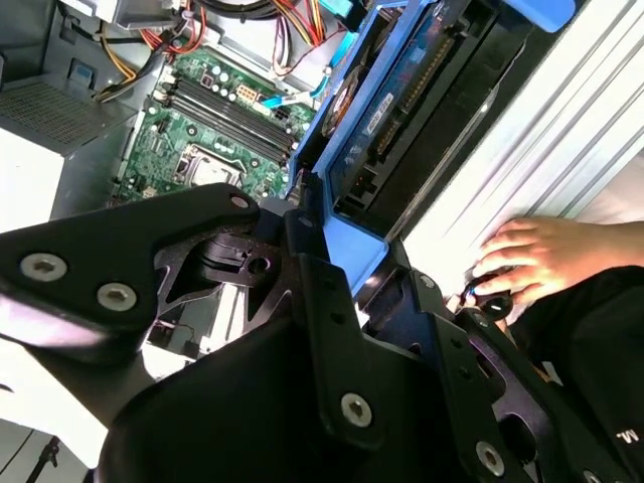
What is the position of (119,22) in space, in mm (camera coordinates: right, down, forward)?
(-131, -141, 257)

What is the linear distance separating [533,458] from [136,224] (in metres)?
0.102

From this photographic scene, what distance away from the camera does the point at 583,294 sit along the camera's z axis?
31.94 inches

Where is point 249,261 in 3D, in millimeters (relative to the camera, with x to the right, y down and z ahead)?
(-19, 6, 108)

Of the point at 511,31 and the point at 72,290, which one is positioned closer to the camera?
the point at 72,290

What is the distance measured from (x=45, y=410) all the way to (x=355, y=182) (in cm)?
10.6

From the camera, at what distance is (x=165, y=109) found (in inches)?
16.31

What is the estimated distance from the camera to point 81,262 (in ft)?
0.221

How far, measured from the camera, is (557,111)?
0.444 m

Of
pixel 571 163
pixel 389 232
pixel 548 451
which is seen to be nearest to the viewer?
pixel 548 451

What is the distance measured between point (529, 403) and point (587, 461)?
16 mm

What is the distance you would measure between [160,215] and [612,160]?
1.811 feet

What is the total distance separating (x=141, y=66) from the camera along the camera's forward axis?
0.405m

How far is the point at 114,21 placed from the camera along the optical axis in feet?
0.827

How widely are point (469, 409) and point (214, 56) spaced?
40.6 cm

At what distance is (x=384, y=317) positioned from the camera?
0.126 metres

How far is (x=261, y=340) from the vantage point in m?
0.078

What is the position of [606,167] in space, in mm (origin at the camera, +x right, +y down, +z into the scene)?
(346, -87, 477)

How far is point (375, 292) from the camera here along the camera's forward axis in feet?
0.447

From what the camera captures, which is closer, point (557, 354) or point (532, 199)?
point (532, 199)

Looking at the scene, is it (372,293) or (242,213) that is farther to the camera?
(372,293)

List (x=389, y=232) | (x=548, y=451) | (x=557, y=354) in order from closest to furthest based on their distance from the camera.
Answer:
(x=548, y=451) < (x=389, y=232) < (x=557, y=354)

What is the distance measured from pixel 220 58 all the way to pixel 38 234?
38.1cm
